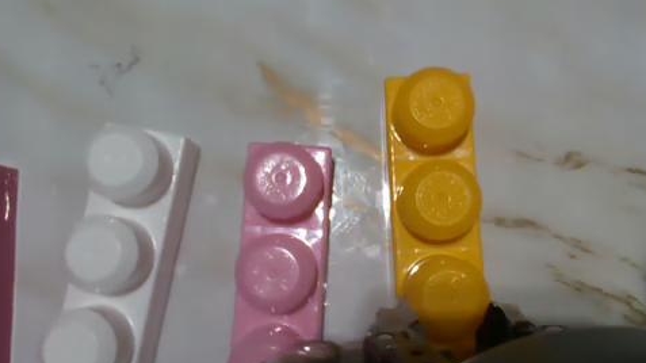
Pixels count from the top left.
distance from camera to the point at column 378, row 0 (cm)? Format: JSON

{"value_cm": 25.2}

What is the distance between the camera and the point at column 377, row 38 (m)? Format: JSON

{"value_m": 0.250}

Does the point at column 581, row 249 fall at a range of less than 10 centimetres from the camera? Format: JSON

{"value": false}

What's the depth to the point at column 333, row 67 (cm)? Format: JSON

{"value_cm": 25.0}

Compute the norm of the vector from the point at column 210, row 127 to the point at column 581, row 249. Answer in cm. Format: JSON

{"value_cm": 15.4}

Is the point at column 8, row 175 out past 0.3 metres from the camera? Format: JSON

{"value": false}

